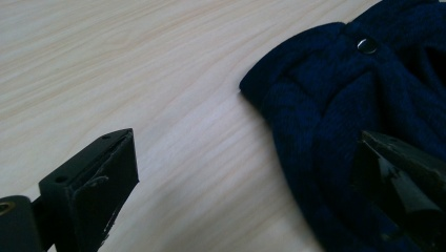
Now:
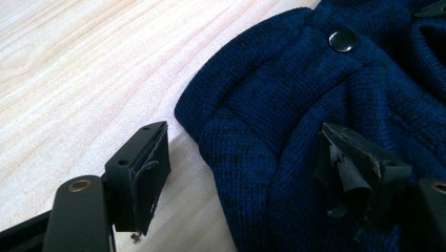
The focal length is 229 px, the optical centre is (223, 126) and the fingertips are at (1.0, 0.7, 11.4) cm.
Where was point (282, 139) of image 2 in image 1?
[325, 102]
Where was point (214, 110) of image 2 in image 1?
[278, 78]
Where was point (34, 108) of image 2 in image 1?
[129, 72]
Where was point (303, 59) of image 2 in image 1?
[339, 53]
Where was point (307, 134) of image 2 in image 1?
[343, 104]
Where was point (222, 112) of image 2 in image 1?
[284, 79]
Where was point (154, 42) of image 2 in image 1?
[220, 39]
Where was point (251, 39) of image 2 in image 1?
[305, 37]
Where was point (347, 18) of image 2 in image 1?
[372, 31]
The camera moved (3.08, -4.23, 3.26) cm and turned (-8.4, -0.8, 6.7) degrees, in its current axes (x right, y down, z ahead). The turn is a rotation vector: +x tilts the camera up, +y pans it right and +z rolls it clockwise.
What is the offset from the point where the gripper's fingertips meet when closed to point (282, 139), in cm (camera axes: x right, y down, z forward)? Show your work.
Same point in image 1: (325, 102)
Lens distortion: small
With the camera's turn undone = (325, 102) rotated by (8.4, 0.8, -6.7) degrees = (326, 55)
Shift in y = 55 − 139 = -84 px
Pixels from centre = 55 − 126 = -71 px
Depth = (focal length × move down − pixels from centre × move ahead) ÷ shift = (229 × (-4.23) − (-71) × 3.26) ÷ (-84) = (-968.67 − (-231.46)) ÷ (-84) = -737.21 ÷ (-84) = 8.8 cm
Right of the camera = (x − centre x) × depth ÷ focal length = (282 − 223) × 8.8 ÷ 229 = 2.3 cm
Down from the camera = (y − centre y) × depth ÷ focal length = (139 − 126) × 8.8 ÷ 229 = 0.5 cm
From the fingertips = (right, down, depth) − fingertips = (2.3, 0.5, 8.8) − (1.0, 0.7, 11.4) = (1.3, -0.2, -2.6) cm
Is that point where the fingertips would close? yes
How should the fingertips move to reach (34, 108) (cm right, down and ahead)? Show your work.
Same point in image 1: (129, 72)
Lens distortion: small
With the camera's turn undone = (129, 72) rotated by (8.4, 0.8, -6.7) degrees = (121, 47)
Shift in x = 121 − 34 = 87 px
Pixels from centre = 121 − 223 = -102 px
Depth = (focal length × move right − pixels from centre × move ahead) ÷ shift = (229 × 3.08 − (-102) × 3.26) ÷ 87 = (705.32 − (-332.52)) ÷ 87 = 1037.84 ÷ 87 = 11.9 cm
Right of the camera = (x − centre x) × depth ÷ focal length = (34 − 223) × 11.9 ÷ 229 = -9.8 cm
Down from the camera = (y − centre y) × depth ÷ focal length = (108 − 126) × 11.9 ÷ 229 = -0.9 cm
From the fingertips = (right, down, depth) − fingertips = (-9.8, -0.9, 11.9) − (1.0, 0.7, 11.4) = (-10.8, -1.6, 0.5) cm
Is that point where the fingertips would close? no
